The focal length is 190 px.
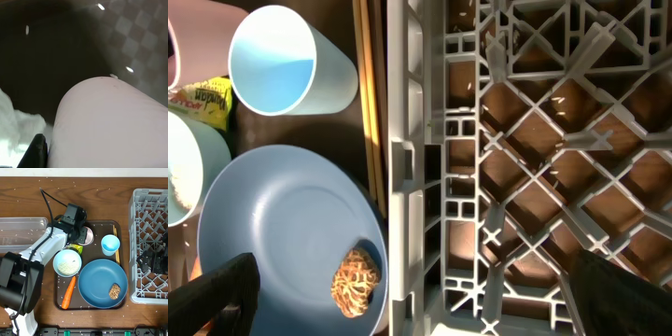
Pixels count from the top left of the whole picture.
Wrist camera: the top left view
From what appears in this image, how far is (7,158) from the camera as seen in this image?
0.109 meters

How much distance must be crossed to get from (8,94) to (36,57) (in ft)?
0.110

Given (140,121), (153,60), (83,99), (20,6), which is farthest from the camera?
(153,60)

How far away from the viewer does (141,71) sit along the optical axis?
15.5cm

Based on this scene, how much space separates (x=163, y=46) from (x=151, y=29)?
0.017m

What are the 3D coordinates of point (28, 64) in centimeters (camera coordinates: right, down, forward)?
(-4.1, -1.4, 13.0)

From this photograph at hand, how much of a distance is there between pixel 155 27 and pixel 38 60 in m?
0.097

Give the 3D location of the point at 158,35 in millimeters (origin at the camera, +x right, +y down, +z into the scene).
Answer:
(58, -39, 159)

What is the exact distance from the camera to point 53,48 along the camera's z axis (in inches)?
5.30

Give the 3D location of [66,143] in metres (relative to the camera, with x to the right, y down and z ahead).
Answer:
(-0.007, 0.022, 0.070)

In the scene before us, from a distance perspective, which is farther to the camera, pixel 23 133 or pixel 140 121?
pixel 23 133

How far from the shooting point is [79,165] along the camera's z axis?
2.28 inches

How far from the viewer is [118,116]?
0.246ft

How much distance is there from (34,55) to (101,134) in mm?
86

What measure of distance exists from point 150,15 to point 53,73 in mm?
90

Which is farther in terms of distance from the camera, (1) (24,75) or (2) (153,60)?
(2) (153,60)

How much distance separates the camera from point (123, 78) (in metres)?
0.151

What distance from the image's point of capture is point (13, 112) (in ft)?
0.342

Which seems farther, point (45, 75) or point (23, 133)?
point (45, 75)

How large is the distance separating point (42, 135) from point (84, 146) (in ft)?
0.101

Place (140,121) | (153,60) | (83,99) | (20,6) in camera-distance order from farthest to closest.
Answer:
(153,60)
(20,6)
(83,99)
(140,121)

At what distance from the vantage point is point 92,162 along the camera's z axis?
5.7 cm

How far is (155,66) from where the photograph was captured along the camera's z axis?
0.159 metres
